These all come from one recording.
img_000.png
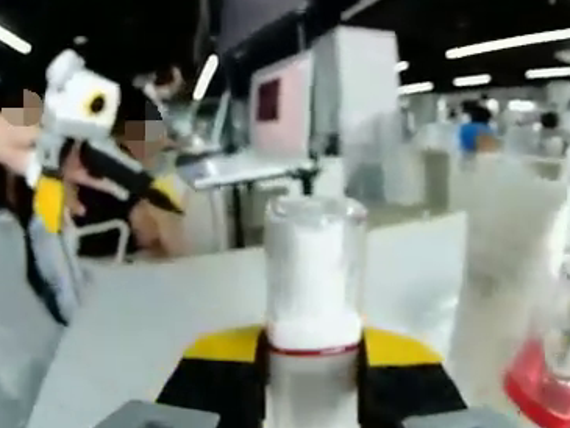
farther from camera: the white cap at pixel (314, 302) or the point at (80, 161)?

the point at (80, 161)

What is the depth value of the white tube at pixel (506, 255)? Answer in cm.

10.5 centimeters

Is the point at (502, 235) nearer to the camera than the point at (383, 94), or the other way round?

the point at (502, 235)

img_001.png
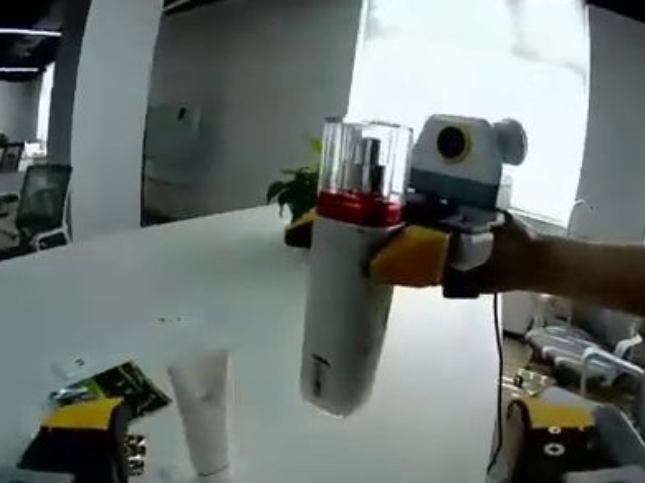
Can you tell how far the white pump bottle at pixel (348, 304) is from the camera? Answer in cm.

16.5 centimeters

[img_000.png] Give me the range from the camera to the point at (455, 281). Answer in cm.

40.8 centimeters

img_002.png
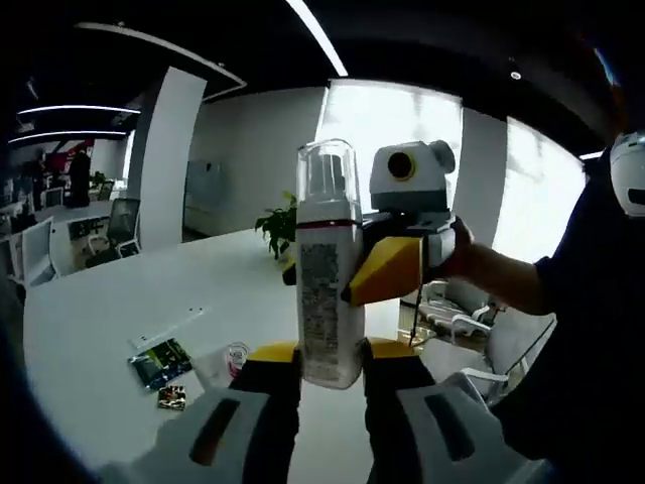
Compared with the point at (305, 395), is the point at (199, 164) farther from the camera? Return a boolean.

true

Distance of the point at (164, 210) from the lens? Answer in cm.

221.5 centimeters

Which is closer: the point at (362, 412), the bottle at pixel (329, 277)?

the bottle at pixel (329, 277)

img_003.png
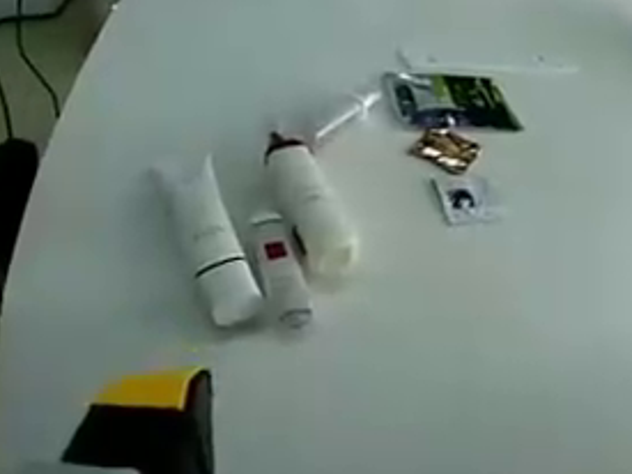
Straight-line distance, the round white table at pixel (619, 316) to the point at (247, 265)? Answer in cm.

30.8 centimeters

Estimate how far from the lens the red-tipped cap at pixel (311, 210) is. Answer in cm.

38.1 centimeters

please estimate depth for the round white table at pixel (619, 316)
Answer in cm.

35.4 centimeters

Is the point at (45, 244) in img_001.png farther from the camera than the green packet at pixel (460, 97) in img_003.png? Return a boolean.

true

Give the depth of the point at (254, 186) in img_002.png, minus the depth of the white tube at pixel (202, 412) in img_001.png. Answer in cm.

252.2 centimeters

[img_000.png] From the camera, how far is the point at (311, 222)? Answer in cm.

8.9 centimeters

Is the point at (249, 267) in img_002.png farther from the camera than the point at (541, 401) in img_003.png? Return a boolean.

true

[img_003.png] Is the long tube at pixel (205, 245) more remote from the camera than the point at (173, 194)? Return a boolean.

false

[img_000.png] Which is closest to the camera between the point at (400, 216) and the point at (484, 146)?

the point at (484, 146)

